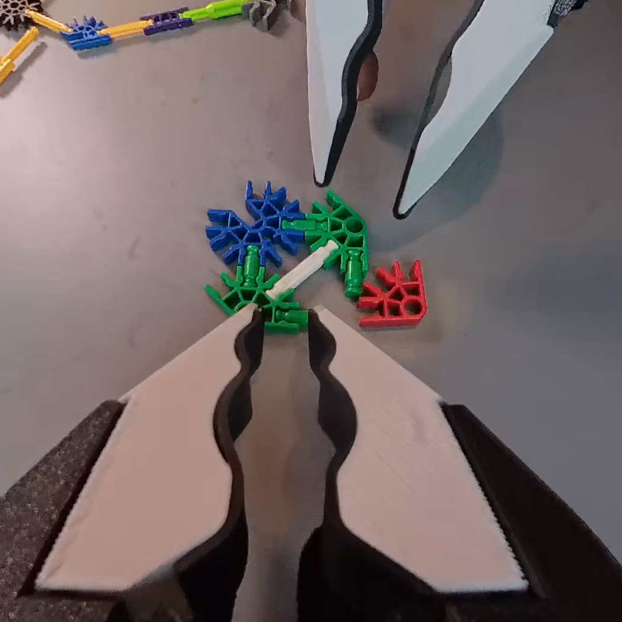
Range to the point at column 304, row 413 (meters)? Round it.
I'd say 0.16 meters.

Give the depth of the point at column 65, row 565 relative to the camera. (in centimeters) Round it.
Roughly 6 centimeters from the viewpoint.

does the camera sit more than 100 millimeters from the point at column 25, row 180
Yep

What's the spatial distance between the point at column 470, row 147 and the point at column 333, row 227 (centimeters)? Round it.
My estimate is 7 centimeters.

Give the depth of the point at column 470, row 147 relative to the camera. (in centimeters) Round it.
The camera is 21 centimeters from the point at column 470, row 147.

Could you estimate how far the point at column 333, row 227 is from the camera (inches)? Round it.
It's about 8 inches away.

